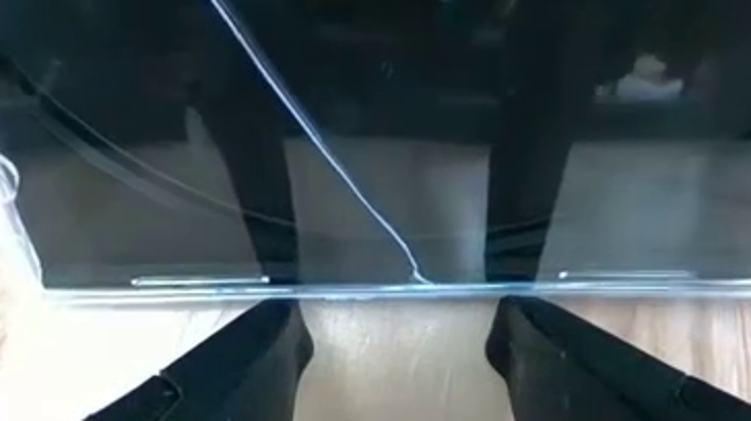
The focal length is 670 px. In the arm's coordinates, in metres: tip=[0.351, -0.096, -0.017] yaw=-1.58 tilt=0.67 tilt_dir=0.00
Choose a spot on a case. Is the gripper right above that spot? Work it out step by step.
Case: at (300, 95)
Spot straight below the gripper: (405, 325)
Gap right in the image ≈ -0.014 m
Gap up in the image ≈ 0.020 m
Image right, in the arm's axes = (cos(yaw), sin(yaw)) = (cos(-1.58), sin(-1.58)) = (-0.009, -1.000)
Image up, in the arm's axes = (-sin(yaw), cos(yaw)) = (1.000, -0.009)
Move = gap right · image right + gap up · image up = -0.014 · (-0.009, -1.000) + 0.020 · (1.000, -0.009) = (0.020, 0.014) m
Goal = tip + move = (0.351, -0.096) + (0.020, 0.014) = (0.371, -0.082) m
Distance to move = √(0.020² + 0.014²) = 0.024 m
Lined up (within 0.02 m)? 0.024 ≥ 0.02, so no
